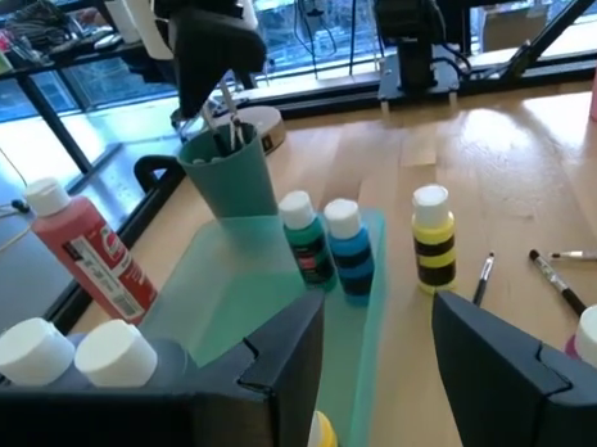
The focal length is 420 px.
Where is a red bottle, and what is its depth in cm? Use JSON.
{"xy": [71, 229], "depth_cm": 33.7}
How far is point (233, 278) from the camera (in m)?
0.444
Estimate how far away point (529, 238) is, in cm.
39.9
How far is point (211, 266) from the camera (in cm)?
43.2
